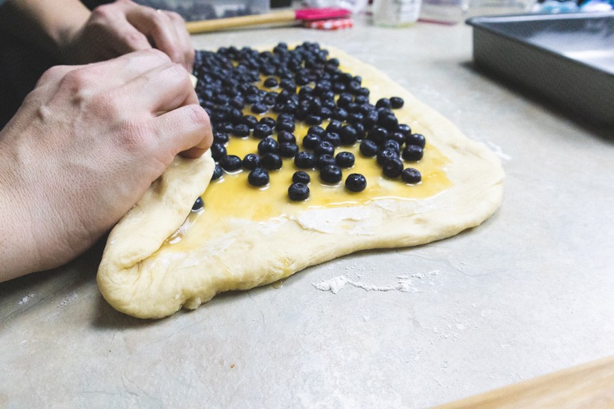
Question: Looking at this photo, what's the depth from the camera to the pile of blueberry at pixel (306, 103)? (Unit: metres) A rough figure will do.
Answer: 0.40 m

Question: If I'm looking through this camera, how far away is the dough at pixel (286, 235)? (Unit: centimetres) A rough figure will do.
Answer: 30 cm

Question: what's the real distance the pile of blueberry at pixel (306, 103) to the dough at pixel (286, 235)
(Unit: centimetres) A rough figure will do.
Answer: 14 cm

